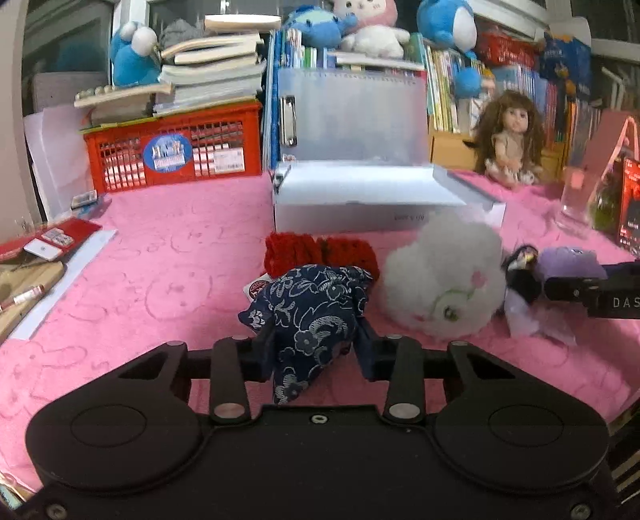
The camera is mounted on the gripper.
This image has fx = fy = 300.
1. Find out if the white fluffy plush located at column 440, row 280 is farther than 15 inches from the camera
No
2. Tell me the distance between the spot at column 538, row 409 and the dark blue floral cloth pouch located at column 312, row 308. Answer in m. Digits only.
0.102
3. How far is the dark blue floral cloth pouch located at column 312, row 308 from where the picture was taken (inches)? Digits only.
5.3
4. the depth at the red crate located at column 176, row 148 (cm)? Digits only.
51.4
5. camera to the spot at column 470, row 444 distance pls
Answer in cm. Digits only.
4.4
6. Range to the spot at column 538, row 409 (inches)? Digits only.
1.9
